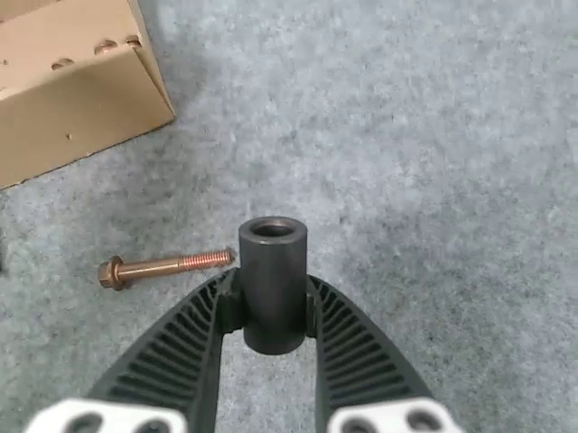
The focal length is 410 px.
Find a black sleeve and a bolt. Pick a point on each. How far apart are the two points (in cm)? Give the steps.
Black sleeve: at (273, 280), depth ≈ 11.5 cm
Bolt: at (167, 265), depth ≈ 23.8 cm
Offset across the image ≈ 7.0 cm
Depth offset = 23.8 − 11.5 = 12.3 cm
Total distance = √(offset across the image² + depth offset²) = √(7.0² + 12.3²) = 14.2 cm
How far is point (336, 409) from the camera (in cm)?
8.0
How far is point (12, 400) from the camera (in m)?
0.223
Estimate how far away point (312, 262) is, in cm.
24.0
